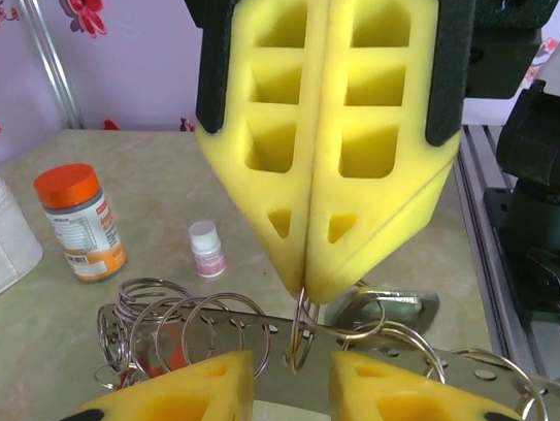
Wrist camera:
[request] What's the depth to the spot at pixel x=467, y=274, in millimeters? A rough figure will do.
[reply] about 373 mm
[request] Checking: how far is the spot at pixel x=179, y=206 from the spot at pixel x=558, y=253, in millimeters? A rough figure will do.
[reply] about 412 mm
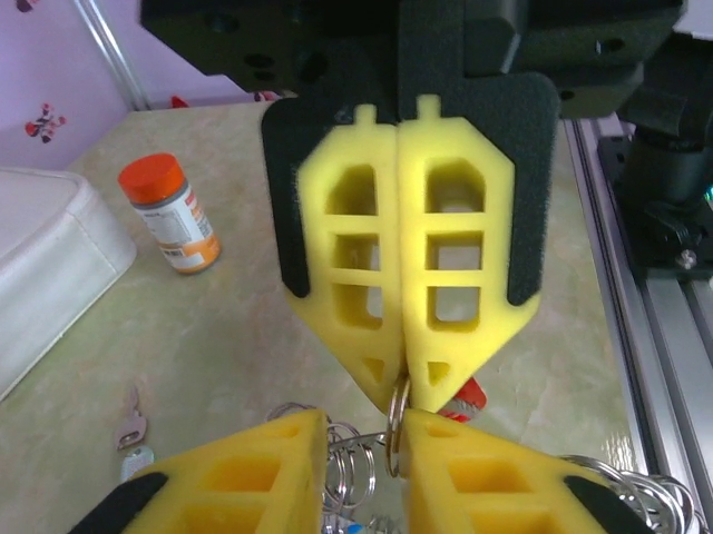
[request] What's the depth to the spot at pixel x=672, y=278, in millimeters? A rough figure will do.
[reply] about 336 mm
[request] Checking: how far is the spot at pixel x=421, y=66 from the spot at pixel x=132, y=120, in millimeters? A rough figure will do.
[reply] about 820 mm
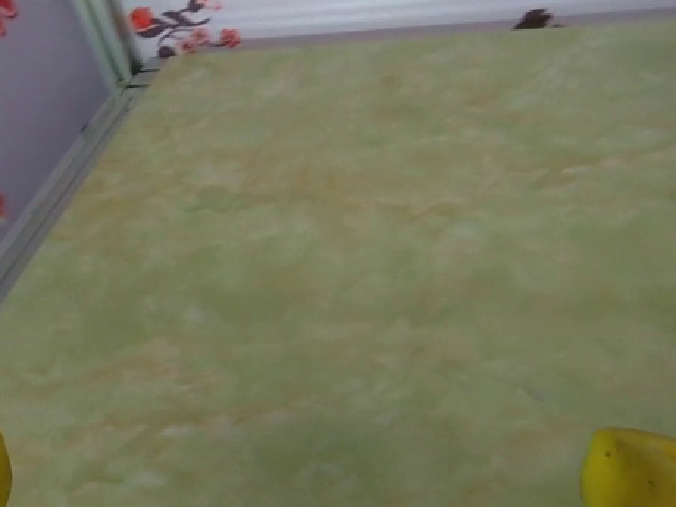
[request] What's the depth to the spot at pixel x=162, y=263, in millimeters? A rough figure will do.
[reply] about 353 mm
[request] Checking: how far is the spot at pixel x=613, y=413 from the spot at pixel x=601, y=418, in millimeters? A rough figure will do.
[reply] about 5 mm
